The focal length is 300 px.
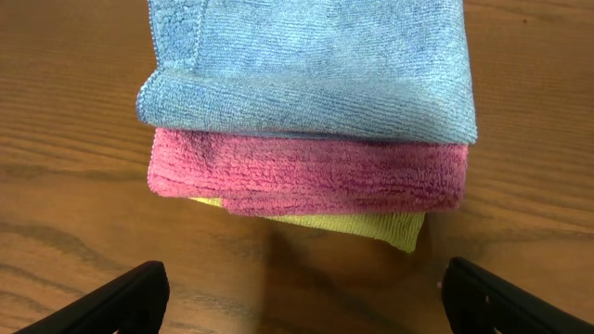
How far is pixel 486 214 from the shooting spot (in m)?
0.181

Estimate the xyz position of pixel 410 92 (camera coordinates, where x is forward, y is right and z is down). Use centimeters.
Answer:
(12.9, 4.8, -3.2)

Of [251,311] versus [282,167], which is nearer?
[282,167]

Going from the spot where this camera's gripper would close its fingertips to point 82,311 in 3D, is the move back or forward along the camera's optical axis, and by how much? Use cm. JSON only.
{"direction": "back", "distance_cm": 3.3}

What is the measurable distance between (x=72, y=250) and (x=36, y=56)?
198 millimetres

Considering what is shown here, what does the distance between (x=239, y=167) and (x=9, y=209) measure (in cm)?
18.3

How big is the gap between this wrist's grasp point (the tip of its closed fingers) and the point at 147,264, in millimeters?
45

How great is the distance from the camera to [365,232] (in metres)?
0.169

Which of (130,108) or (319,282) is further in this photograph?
(130,108)

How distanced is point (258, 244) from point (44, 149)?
18.3 centimetres

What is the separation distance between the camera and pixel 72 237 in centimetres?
19.3

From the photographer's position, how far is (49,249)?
0.625ft

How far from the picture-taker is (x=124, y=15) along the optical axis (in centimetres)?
28.8

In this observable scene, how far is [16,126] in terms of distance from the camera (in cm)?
23.6

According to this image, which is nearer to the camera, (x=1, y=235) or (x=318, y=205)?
(x=318, y=205)

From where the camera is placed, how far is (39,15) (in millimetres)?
297

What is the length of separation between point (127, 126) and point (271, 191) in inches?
5.94

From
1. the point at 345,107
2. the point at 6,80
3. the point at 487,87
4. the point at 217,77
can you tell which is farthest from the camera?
the point at 6,80

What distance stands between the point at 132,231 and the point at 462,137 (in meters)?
0.196

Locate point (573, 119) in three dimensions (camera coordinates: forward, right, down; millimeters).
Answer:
(205, 188, -33)

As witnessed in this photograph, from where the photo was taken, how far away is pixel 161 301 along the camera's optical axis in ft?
0.307

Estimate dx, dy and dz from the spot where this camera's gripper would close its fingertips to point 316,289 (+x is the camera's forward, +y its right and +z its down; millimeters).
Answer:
(74, 11, 35)

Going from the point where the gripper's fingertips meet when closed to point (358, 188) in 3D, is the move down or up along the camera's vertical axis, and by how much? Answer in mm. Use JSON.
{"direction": "up", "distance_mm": 24}

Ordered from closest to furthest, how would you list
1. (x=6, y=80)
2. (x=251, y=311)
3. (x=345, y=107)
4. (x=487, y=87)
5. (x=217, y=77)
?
(x=345, y=107)
(x=217, y=77)
(x=251, y=311)
(x=487, y=87)
(x=6, y=80)

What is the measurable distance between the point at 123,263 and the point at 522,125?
27.7 cm

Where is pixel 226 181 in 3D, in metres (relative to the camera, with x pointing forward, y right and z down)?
(0.144, -0.035, 0.007)

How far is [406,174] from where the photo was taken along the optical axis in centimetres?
13.7
